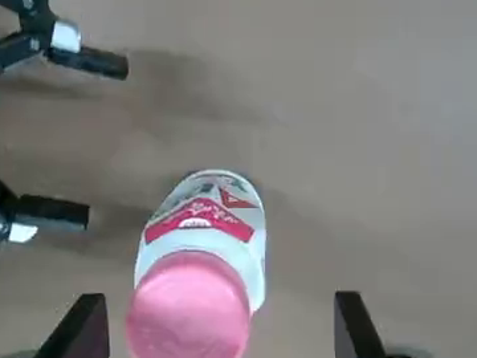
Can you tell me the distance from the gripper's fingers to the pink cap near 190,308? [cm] approx. 1.2 cm
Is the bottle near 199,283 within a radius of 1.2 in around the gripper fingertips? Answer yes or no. yes
